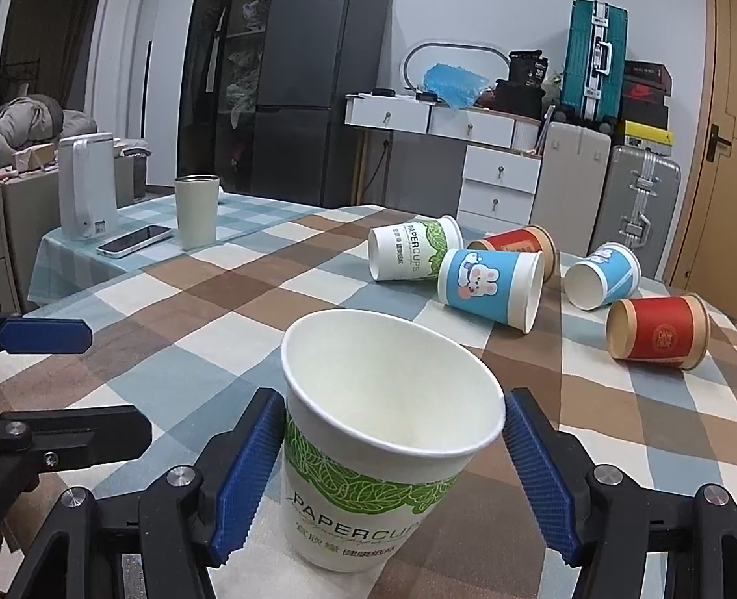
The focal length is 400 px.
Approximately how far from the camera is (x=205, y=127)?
2.435 metres

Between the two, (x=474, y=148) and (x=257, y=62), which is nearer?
(x=474, y=148)

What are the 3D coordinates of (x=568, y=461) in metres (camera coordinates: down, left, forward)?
(0.037, -0.045, 0.077)

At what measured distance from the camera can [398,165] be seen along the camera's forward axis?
7.514 ft

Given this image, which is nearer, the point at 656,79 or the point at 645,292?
the point at 645,292

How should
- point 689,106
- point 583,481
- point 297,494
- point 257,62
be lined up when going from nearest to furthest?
point 583,481 → point 297,494 → point 689,106 → point 257,62

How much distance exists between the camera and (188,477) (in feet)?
0.241

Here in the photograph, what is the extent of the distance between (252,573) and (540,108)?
1954 mm

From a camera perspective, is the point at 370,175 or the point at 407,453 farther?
the point at 370,175

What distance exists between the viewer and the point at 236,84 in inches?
86.90

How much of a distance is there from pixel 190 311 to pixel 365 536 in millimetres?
256

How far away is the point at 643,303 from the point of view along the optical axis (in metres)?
0.285

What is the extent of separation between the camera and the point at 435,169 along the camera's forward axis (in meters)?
2.190

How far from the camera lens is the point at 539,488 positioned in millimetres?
80

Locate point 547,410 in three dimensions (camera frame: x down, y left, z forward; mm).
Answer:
(74, -117, 237)

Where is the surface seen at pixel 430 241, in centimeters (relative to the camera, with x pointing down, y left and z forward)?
(-5.7, -6.1, 38.5)

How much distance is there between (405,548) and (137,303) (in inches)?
11.50

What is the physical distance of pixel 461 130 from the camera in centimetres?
168.6

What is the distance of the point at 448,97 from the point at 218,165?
163.3cm

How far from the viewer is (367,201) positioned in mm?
2384

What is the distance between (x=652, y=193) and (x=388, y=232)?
160.5 cm

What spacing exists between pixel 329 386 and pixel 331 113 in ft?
6.697

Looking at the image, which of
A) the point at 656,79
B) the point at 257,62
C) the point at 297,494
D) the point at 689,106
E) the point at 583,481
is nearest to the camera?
the point at 583,481
